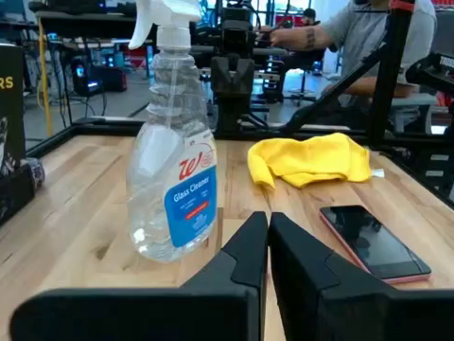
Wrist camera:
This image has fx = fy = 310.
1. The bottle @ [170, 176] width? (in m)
Just about 0.086 m.
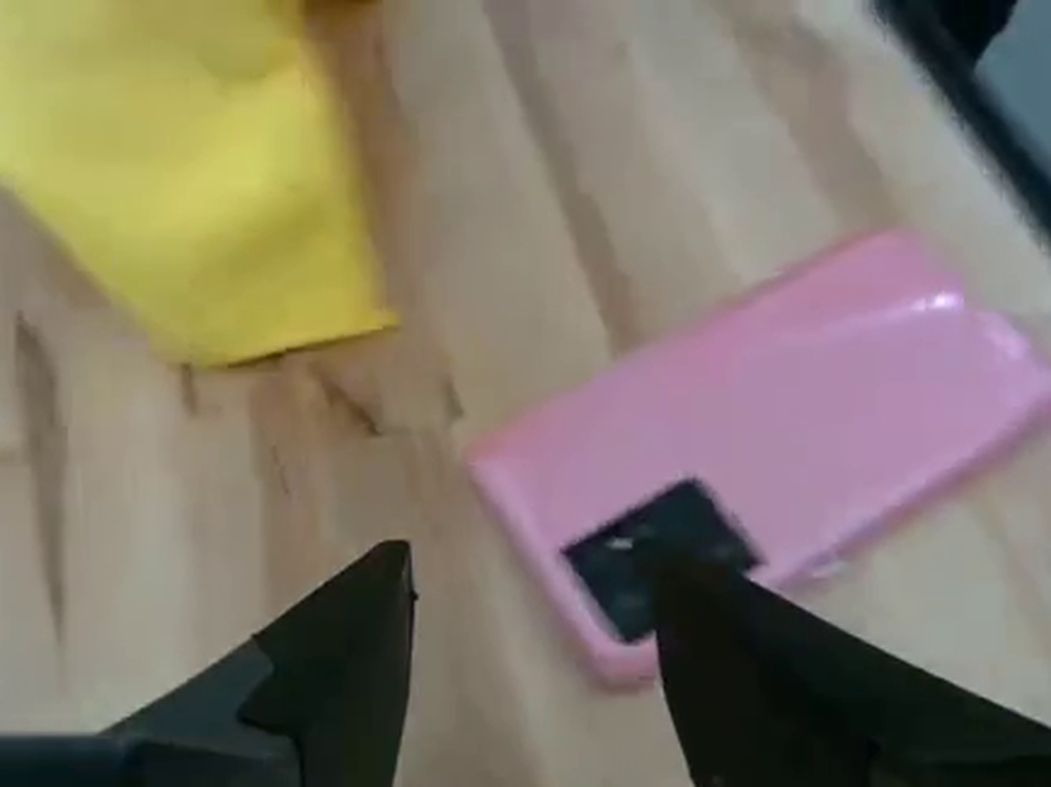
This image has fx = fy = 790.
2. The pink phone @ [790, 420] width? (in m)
Just about 0.071 m.
